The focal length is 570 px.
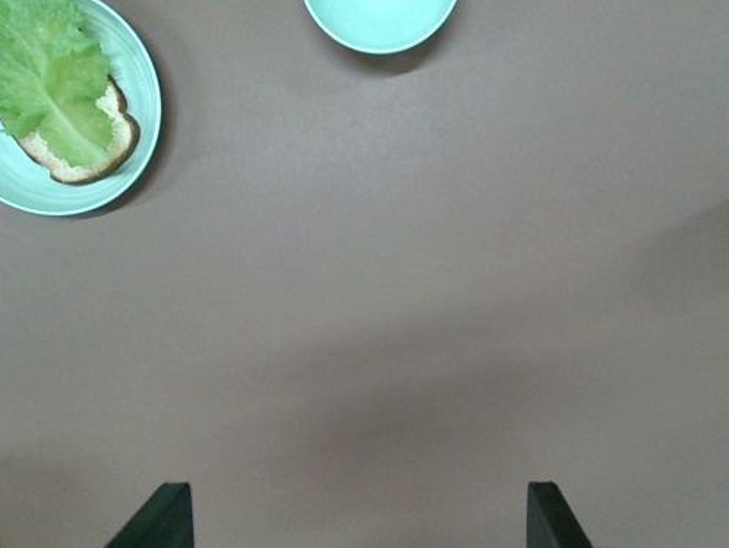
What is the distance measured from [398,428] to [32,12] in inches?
19.60

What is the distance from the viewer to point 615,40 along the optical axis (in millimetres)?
502

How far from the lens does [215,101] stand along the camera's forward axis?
52.9 cm

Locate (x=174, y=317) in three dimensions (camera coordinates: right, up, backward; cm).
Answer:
(-18.3, -4.2, -56.0)

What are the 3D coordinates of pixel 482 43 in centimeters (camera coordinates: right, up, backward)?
(10.7, 20.9, -50.9)

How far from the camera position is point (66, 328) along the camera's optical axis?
1.861 ft

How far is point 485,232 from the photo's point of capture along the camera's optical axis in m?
0.532

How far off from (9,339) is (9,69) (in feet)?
0.829

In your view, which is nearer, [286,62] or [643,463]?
[286,62]

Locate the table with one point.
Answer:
(359, 509)

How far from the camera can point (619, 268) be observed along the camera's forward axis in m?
0.530

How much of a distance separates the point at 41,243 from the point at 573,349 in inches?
20.56

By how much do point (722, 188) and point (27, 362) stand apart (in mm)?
694

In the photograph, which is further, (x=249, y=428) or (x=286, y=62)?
(x=249, y=428)

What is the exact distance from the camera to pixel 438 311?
54.5 centimetres

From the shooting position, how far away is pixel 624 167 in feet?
1.697

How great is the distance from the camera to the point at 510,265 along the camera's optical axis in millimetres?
535
